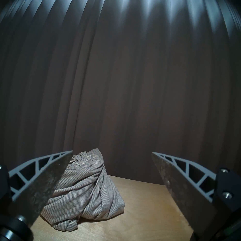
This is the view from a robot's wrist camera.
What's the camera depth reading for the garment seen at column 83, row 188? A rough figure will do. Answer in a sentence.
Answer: The garment seen at column 83, row 188 sits about 0.22 metres away.
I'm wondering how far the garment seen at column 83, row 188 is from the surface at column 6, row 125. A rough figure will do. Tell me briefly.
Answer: Around 1.35 metres.
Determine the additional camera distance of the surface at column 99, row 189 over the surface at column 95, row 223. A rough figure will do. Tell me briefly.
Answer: Close to 0.04 metres.
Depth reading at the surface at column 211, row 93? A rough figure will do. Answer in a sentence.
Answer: Its depth is about 0.92 metres.
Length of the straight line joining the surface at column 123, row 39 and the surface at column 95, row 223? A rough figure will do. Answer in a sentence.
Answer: My estimate is 1.18 metres.
